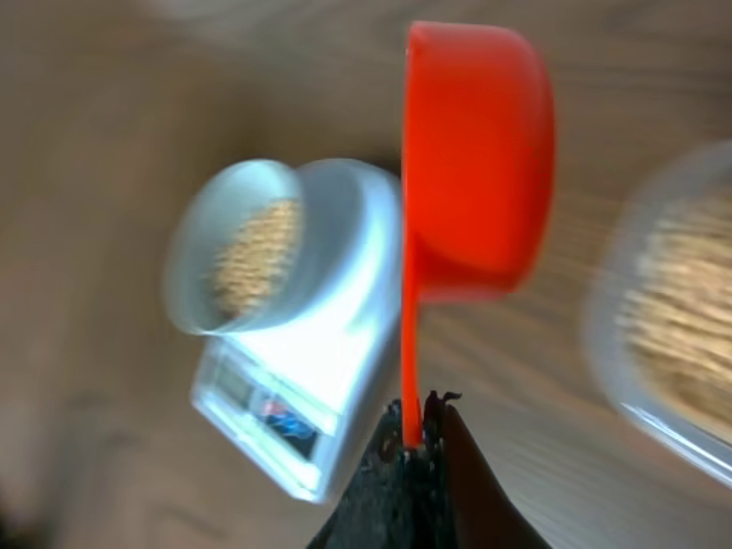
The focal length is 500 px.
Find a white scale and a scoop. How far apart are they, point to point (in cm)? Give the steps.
White scale: at (296, 378), depth ≈ 34.1 cm
Scoop: at (479, 134), depth ≈ 8.9 cm
Gap across the image ≈ 13.2 cm
Depth gap = 34.1 - 8.9 = 25.2 cm
Straight-line distance = √(gap across the image² + depth gap²) = √(13.2² + 25.2²) = 28.4 cm
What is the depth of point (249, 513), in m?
0.36
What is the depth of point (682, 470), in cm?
22.1
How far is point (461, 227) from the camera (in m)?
0.09
